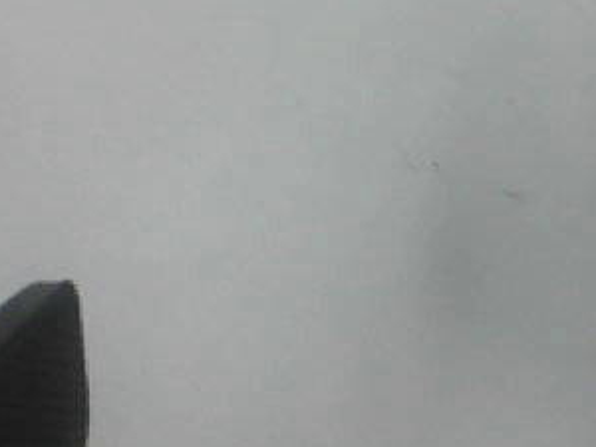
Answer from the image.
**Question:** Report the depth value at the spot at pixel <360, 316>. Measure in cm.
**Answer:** 27cm

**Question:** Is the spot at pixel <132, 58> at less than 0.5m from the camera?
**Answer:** yes

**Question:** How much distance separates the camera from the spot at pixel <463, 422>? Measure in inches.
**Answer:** 11in

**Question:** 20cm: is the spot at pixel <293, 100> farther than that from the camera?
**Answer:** yes

